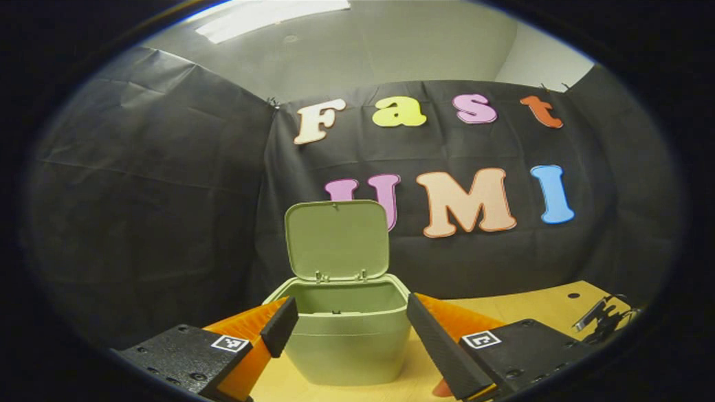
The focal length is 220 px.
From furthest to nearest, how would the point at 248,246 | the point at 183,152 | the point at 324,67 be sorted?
the point at 324,67, the point at 248,246, the point at 183,152

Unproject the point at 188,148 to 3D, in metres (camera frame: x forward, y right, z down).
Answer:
(0.592, -0.615, -0.232)

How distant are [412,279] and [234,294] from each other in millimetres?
739

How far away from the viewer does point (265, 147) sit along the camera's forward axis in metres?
1.03

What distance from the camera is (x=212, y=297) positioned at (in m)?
0.61

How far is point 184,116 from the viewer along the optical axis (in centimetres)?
56.7

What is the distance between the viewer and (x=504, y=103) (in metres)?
0.70

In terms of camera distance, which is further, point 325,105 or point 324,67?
point 324,67

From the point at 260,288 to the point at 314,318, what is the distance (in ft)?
2.78

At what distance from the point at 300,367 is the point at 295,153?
95.7cm

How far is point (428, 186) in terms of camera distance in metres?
0.76

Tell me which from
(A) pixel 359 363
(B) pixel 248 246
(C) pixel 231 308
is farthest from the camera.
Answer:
(B) pixel 248 246

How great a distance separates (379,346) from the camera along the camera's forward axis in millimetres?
226

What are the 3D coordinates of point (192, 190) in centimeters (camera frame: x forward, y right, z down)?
(60.5, -58.4, -5.4)

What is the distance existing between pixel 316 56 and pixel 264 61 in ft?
1.67

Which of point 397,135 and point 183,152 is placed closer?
point 183,152

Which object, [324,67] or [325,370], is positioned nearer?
[325,370]

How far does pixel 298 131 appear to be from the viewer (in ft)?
3.30

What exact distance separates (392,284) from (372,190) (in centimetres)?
50.3

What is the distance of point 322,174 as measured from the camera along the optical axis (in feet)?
3.02

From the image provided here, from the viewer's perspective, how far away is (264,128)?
3.397ft

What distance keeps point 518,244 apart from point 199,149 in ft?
4.14

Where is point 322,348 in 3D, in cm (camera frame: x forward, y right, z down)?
(22.4, -4.6, 22.2)
